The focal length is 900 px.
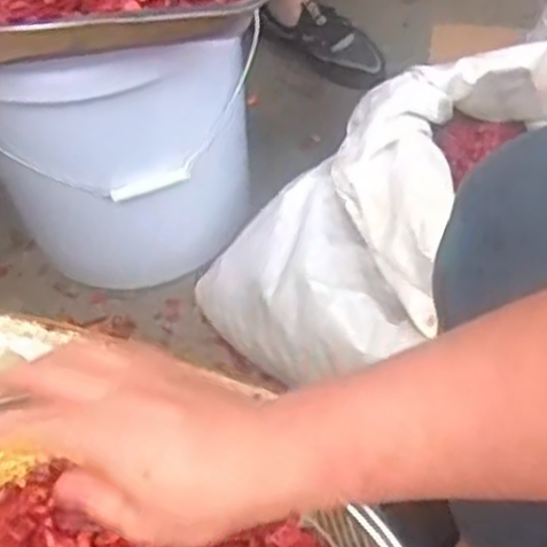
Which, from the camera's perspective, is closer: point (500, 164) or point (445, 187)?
point (500, 164)

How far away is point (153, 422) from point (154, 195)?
1.657 ft

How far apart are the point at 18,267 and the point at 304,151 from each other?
388mm

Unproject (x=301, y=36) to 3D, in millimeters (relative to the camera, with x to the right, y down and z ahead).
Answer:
(37, -321, 1189)

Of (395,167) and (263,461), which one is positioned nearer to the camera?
(263,461)

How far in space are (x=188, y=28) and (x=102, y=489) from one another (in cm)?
36.9

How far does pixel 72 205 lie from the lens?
909 millimetres

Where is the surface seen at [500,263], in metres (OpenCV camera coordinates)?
(0.122, -0.006, 0.486)

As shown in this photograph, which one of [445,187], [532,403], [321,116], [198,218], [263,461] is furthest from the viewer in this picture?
[321,116]

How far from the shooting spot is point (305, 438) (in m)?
0.41

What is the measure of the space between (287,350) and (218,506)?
1.402 ft

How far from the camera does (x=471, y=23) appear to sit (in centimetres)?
131.6

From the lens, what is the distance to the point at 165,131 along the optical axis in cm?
85.7

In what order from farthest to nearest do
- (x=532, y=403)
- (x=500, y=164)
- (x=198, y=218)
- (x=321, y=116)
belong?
(x=321, y=116) > (x=198, y=218) > (x=500, y=164) > (x=532, y=403)

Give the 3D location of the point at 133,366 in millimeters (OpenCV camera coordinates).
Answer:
(-71, 47, 464)

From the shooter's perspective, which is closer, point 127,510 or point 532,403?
point 532,403

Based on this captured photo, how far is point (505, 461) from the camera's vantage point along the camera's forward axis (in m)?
0.39

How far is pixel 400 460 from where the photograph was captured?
400 mm

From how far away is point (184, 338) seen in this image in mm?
1017

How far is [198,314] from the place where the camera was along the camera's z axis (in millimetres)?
1023

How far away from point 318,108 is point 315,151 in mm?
66

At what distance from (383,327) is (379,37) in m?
0.62

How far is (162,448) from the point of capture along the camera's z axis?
0.42 m
